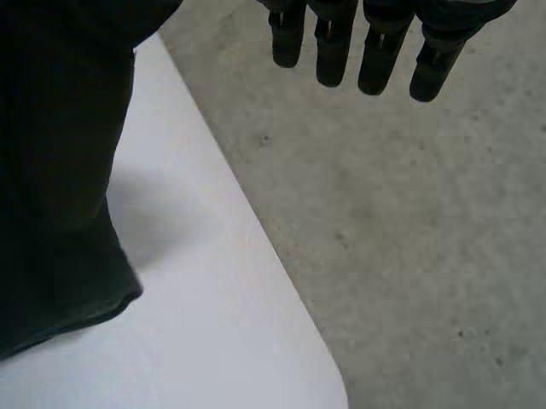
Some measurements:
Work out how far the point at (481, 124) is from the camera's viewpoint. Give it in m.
0.494

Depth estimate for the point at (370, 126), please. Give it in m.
0.522

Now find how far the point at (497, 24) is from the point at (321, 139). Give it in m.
0.294

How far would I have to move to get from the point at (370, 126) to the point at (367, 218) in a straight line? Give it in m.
0.146

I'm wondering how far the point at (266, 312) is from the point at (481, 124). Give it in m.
0.413

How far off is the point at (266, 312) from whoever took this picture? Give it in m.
0.400

